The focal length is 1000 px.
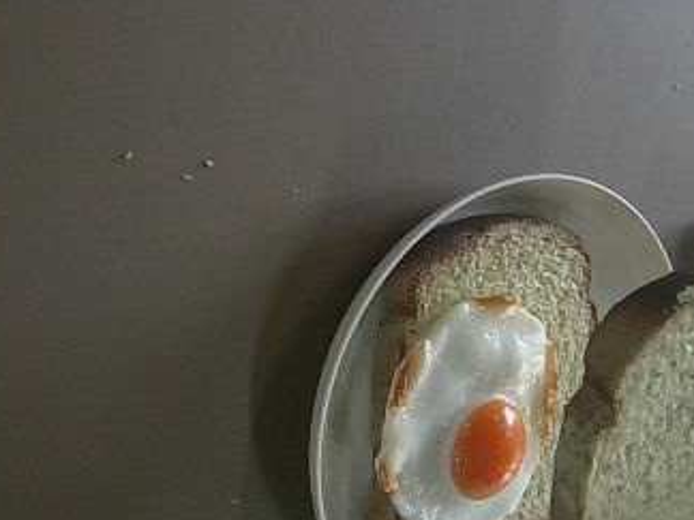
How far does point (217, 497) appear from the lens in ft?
1.203

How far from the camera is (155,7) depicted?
31.8 cm

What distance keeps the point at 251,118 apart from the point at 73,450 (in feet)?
0.408

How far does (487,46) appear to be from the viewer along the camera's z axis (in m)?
0.393

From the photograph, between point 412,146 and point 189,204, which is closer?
point 189,204

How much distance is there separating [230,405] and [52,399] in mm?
63

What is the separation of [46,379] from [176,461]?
57 millimetres

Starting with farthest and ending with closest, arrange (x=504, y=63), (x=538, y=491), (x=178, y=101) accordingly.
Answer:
1. (x=538, y=491)
2. (x=504, y=63)
3. (x=178, y=101)

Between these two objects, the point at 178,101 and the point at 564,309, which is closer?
the point at 178,101

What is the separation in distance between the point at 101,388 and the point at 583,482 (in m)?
0.163

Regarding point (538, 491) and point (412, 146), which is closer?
point (412, 146)

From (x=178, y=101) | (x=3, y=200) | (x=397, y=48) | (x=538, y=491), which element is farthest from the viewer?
(x=538, y=491)

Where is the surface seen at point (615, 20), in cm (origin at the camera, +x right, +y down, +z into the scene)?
(11.8, -10.6, 42.8)

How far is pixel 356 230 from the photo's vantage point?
0.375m

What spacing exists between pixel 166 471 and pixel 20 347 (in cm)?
7.0

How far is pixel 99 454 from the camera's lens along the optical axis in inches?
13.37

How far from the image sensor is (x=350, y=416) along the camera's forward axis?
0.385 meters

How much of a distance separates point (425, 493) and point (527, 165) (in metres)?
0.141

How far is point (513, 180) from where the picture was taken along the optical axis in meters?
0.377

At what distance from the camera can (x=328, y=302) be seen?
0.375 meters

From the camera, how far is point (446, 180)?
15.49 inches

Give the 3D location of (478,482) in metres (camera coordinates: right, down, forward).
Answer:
(0.051, 0.086, 0.388)

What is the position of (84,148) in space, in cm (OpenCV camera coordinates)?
(-8.1, -3.5, 31.6)
